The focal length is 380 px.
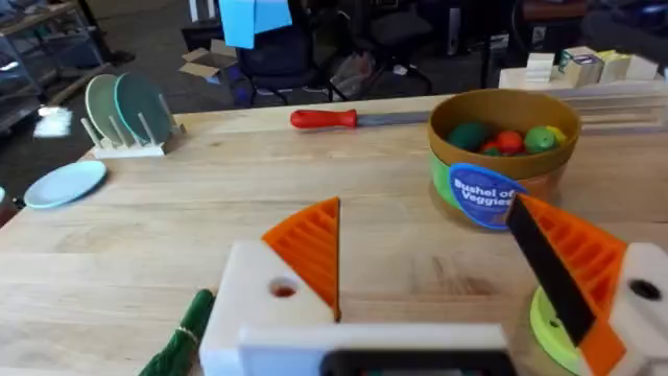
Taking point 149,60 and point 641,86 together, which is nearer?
point 641,86

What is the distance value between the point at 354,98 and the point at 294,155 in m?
2.143

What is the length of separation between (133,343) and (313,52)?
188.3 centimetres

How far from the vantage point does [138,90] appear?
600 mm

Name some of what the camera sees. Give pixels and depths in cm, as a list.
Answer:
- dish rack (132, 150): 62.7 cm
- light blue plate (64, 183): 59.1 cm

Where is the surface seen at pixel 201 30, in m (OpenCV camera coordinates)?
(-1.073, -1.338, 3.160)

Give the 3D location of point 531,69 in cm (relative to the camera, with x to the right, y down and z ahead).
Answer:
(27.1, -16.5, 51.2)

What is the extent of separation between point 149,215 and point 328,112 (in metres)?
0.297

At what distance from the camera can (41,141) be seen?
9.984 ft

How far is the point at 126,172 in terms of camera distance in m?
0.594

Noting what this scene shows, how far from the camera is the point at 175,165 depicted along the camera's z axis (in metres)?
0.589

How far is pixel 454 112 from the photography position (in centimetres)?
42.5

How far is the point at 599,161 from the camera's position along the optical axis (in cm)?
45.2

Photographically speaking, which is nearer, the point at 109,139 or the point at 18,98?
the point at 109,139

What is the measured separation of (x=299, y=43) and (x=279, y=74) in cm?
21.0

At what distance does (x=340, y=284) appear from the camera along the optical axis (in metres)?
0.365

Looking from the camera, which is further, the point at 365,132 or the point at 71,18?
the point at 71,18

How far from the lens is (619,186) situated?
1.359 ft
